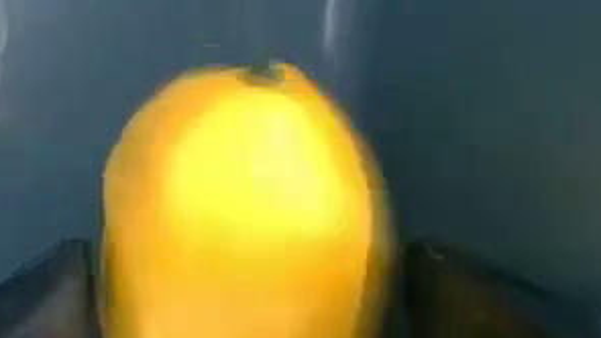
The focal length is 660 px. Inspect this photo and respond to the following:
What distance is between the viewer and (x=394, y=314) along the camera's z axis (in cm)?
12.0

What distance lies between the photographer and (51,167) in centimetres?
13.6

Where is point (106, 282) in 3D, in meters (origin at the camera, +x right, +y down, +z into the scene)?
(-0.031, 0.018, 0.104)

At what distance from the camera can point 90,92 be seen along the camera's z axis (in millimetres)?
137

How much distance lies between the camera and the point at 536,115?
0.109m

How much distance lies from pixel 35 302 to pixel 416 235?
0.079m

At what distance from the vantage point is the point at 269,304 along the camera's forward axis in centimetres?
10.1

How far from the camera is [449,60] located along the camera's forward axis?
0.126 m

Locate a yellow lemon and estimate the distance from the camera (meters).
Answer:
(245, 253), 0.099 meters

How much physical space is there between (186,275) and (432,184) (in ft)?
0.175

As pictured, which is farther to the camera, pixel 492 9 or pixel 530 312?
pixel 492 9

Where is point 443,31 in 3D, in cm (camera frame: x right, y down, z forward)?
(2.6, -2.6, 12.8)

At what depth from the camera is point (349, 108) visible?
0.152m

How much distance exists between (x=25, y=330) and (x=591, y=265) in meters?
0.077

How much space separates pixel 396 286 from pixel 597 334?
0.040 meters

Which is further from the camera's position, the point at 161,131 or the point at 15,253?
the point at 15,253

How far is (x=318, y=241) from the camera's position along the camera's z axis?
0.335 ft
